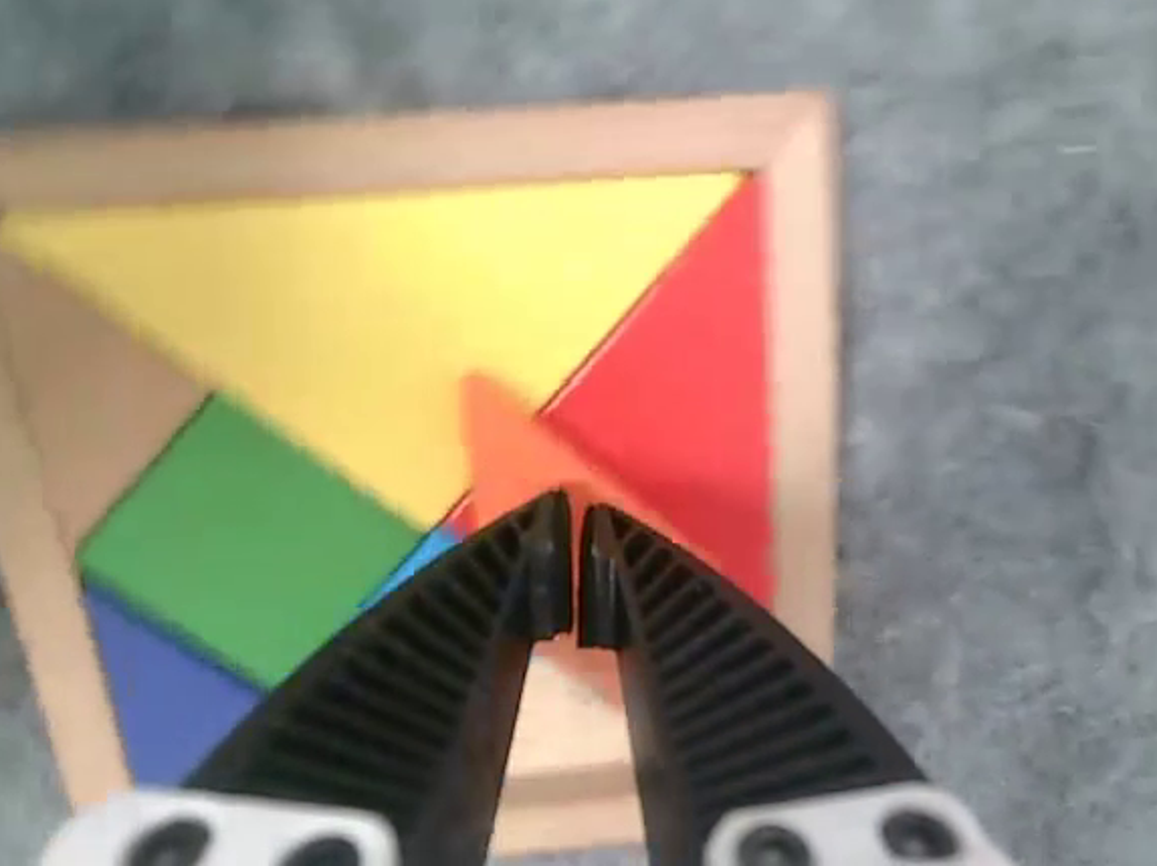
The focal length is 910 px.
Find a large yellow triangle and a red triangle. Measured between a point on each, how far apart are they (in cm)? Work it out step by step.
Large yellow triangle: pixel (344, 311), depth: about 12.4 cm
Red triangle: pixel (667, 406), depth: about 13.4 cm
Offset in the image plane: about 4.6 cm
Depth offset = 13.4 - 12.4 = 1.0 cm
Straight-line distance = sqrt(offset in the image plane^2 + depth offset^2) = sqrt(4.6^2 + 1.0^2) = 4.7 cm
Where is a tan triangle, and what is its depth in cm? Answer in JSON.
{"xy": [101, 400], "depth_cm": 12.4}
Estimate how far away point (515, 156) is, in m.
0.123
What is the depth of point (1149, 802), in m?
0.176
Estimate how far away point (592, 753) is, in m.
0.156
